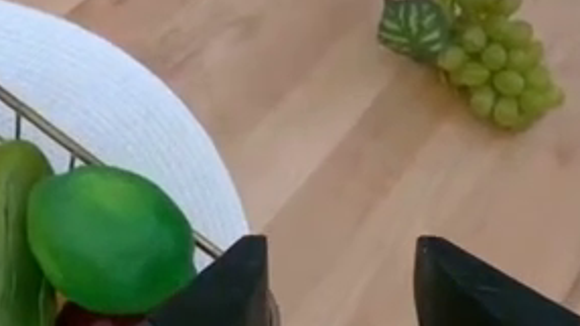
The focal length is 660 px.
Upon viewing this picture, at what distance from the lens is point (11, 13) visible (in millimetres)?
407

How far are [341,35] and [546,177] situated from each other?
18.3 centimetres

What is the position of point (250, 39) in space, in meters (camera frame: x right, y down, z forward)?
(-0.028, -0.086, 0.456)

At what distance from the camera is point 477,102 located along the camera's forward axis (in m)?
0.468

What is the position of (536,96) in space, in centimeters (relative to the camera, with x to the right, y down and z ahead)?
(17.1, -4.7, 45.9)

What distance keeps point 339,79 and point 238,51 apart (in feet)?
0.244

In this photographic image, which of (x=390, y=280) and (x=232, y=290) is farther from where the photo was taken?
(x=390, y=280)

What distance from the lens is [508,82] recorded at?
457mm

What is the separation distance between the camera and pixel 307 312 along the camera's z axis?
0.400 meters

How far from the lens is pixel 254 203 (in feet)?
1.360

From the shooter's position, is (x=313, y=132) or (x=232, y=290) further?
(x=313, y=132)

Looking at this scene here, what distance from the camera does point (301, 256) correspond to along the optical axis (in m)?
0.411

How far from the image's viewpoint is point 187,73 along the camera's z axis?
1.419 feet

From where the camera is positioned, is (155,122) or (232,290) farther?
(155,122)

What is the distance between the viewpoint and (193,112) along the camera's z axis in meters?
0.425

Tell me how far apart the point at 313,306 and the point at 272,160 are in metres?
0.096

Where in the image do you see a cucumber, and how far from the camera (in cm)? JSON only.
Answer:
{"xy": [1, 292], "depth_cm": 24.2}

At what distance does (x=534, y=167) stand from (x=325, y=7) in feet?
0.636
